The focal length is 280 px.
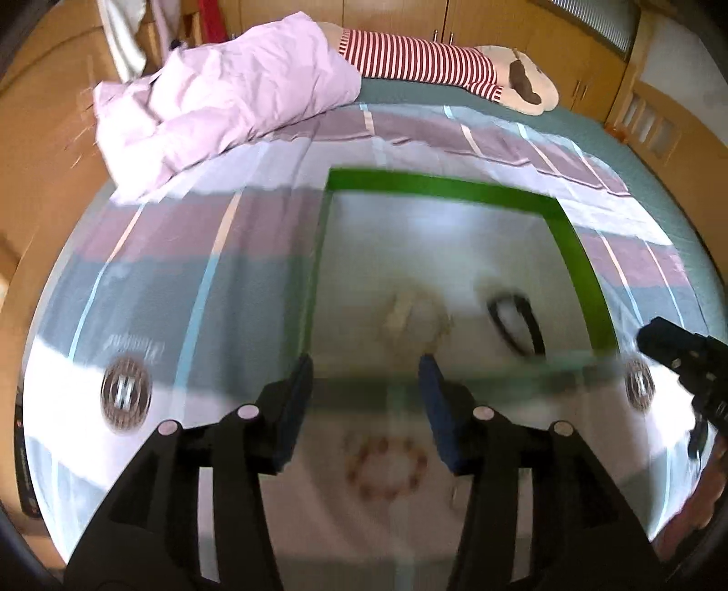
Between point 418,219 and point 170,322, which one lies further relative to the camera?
point 418,219

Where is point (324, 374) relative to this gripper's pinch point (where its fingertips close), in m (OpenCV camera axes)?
(-0.034, 0.038, 0.097)

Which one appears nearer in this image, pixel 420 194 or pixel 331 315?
pixel 331 315

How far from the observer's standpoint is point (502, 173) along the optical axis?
420 mm

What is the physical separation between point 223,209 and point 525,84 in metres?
0.945

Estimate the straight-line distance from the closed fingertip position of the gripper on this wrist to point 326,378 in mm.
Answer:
108

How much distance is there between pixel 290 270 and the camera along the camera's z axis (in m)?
0.282

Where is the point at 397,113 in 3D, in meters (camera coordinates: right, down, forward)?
(0.071, -0.377, 0.517)

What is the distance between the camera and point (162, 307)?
24.9cm

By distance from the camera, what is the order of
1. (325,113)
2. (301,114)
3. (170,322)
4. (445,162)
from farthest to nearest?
(325,113) > (301,114) > (445,162) > (170,322)

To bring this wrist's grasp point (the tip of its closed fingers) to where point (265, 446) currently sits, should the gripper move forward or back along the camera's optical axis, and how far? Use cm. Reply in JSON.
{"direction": "back", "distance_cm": 6.6}

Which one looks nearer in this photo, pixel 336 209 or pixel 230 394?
pixel 230 394

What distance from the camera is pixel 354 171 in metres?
0.270

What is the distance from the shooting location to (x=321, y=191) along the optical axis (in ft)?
1.155

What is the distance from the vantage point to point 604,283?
0.278 meters

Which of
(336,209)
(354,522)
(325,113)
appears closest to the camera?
(354,522)

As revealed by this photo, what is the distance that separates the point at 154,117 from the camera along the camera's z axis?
32.4cm

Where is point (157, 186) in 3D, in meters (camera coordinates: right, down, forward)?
(-0.347, -0.172, 0.351)

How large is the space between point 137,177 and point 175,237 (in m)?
0.171

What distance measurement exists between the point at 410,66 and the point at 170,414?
98.5 centimetres

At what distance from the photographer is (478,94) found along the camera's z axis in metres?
0.683

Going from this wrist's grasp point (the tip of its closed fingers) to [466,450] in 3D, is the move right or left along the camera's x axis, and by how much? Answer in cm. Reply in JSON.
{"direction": "right", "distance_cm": 2.7}

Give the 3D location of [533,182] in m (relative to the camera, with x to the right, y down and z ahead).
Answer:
(0.305, -0.191, 0.413)

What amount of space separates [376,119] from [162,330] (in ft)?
1.712

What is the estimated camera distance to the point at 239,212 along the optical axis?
325 millimetres

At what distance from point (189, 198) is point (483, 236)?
0.415 metres

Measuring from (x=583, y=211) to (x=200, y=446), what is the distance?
0.595 meters
